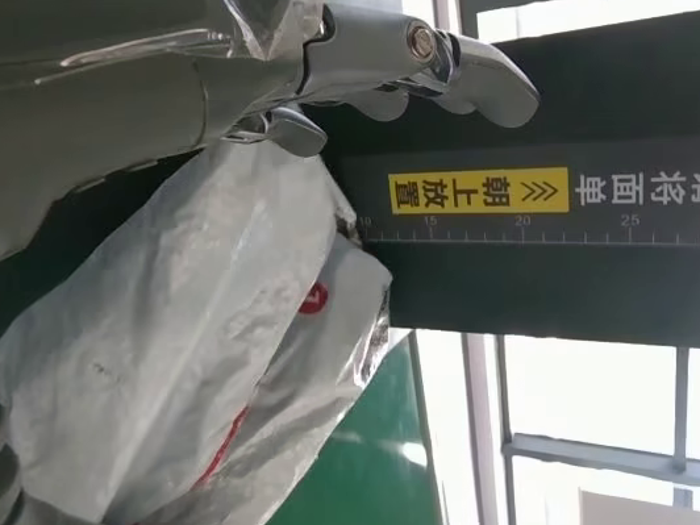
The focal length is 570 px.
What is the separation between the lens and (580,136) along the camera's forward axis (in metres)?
0.208

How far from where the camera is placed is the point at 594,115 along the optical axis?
0.666 ft

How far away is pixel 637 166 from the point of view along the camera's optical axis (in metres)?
0.201

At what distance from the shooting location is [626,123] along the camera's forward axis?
0.651 feet

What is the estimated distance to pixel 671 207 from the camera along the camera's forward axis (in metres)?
0.200

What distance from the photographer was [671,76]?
0.187 metres

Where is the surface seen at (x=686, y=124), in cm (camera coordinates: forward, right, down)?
(18.9, 11.8, -4.8)

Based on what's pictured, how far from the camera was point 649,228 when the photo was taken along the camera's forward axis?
0.206 m

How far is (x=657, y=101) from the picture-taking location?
0.191 m

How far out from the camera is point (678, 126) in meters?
0.191

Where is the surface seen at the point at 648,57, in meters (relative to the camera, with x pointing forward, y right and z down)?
(0.189, 0.104, -0.072)
